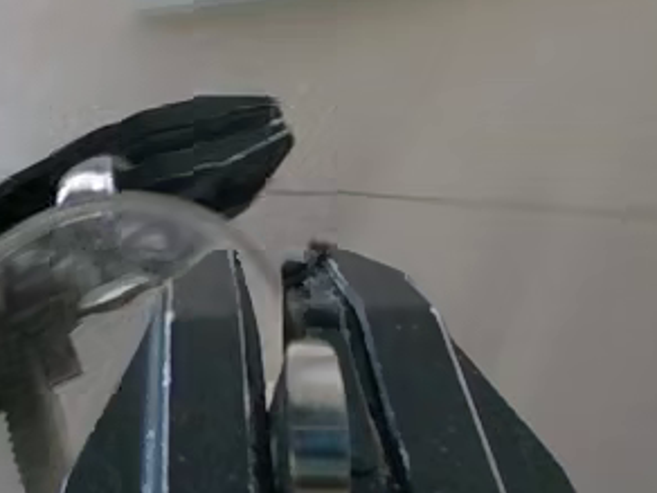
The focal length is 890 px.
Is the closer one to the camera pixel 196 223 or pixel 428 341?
pixel 428 341

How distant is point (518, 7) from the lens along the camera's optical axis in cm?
33.3

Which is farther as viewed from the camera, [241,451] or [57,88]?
[57,88]

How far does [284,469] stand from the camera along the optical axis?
65mm

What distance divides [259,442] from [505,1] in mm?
298

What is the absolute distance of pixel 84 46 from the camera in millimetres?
451

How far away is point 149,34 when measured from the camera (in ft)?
1.414

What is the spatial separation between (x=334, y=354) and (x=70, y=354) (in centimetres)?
11.3

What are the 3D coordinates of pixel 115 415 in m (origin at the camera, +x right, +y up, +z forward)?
(-0.017, -0.013, 0.069)

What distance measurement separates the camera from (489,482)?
0.219 ft

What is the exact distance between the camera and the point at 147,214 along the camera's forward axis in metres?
0.159

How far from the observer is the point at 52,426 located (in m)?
0.169

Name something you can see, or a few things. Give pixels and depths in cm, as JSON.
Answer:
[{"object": "spoon", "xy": [311, 437], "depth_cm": 6.5}]

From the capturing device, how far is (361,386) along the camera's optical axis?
0.074 meters

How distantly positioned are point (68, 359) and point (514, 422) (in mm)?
118

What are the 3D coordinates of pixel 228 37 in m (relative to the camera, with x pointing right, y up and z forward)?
(-0.045, 0.095, 0.400)

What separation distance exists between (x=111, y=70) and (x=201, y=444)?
1.266 ft

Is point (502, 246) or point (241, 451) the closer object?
point (241, 451)
